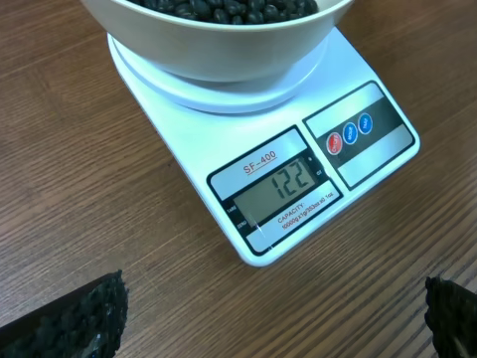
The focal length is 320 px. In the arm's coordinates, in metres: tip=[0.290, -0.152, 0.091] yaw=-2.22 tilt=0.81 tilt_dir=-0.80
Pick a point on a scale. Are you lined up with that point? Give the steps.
Scale: at (293, 189)
Spot straight below the gripper: (254, 294)
Gap right in the image ≈ 0.020 m
Gap up in the image ≈ 0.062 m
Image right, in the arm's axes = (cos(yaw), sin(yaw)) = (cos(-2.22), sin(-2.22)) = (-0.605, -0.797)
Image up, in the arm's axes = (-sin(yaw), cos(yaw)) = (0.797, -0.605)
Move = gap right * image right + gap up * image up = 0.020 * (-0.605, -0.797) + 0.062 * (0.797, -0.605) = (0.037, -0.053) m
New position = tip + move = (0.290, -0.152) + (0.037, -0.053) = (0.327, -0.205) m
Length of the move = sqrt(0.037^2 + (-0.053)^2) = 0.065 m
Lined up (within 0.02 m)? 0.065 >= 0.02, so no
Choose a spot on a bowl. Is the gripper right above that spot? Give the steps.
Bowl: at (215, 41)
Spot straight below the gripper: (254, 294)
Gap right in the image ≈ -0.028 m
Gap up in the image ≈ 0.096 m
Image right, in the arm's axes = (cos(yaw), sin(yaw)) = (cos(-2.22), sin(-2.22)) = (-0.605, -0.797)
Image up, in the arm's axes = (-sin(yaw), cos(yaw)) = (0.797, -0.605)
Move = gap right * image right + gap up * image up = -0.028 * (-0.605, -0.797) + 0.096 * (0.797, -0.605) = (0.093, -0.036) m
New position = tip + move = (0.290, -0.152) + (0.093, -0.036) = (0.383, -0.188) m
Length of the move = sqrt(0.093^2 + (-0.036)^2) = 0.100 m
Lined up (within 0.02 m)? 0.100 >= 0.02, so no
